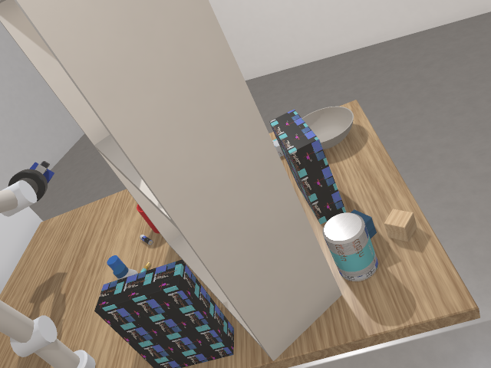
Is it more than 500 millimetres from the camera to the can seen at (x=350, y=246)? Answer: Yes
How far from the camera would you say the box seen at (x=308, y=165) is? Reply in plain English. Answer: Seen from the camera, the box seen at (x=308, y=165) lies at a depth of 815 millimetres.
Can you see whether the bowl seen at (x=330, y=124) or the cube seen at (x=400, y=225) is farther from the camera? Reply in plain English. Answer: Ranking the bowl seen at (x=330, y=124) and the cube seen at (x=400, y=225) by depth, the farther comes out as the bowl.
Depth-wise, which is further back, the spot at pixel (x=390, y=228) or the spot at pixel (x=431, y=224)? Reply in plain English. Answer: Comparing how far the spot at pixel (x=390, y=228) and the spot at pixel (x=431, y=224) are from the camera, the farther is the spot at pixel (x=431, y=224).
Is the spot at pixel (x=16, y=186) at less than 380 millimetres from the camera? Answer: No
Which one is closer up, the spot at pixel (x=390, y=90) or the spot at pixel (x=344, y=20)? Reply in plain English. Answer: Comparing the spot at pixel (x=390, y=90) with the spot at pixel (x=344, y=20), the nearer to the camera is the spot at pixel (x=390, y=90).
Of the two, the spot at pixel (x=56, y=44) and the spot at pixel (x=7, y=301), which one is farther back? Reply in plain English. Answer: Of the spot at pixel (x=56, y=44) and the spot at pixel (x=7, y=301), the one farther from the camera is the spot at pixel (x=7, y=301).
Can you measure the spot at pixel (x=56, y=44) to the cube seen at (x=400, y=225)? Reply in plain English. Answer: Taking depth into account, the spot at pixel (x=56, y=44) and the cube seen at (x=400, y=225) are 627 millimetres apart.
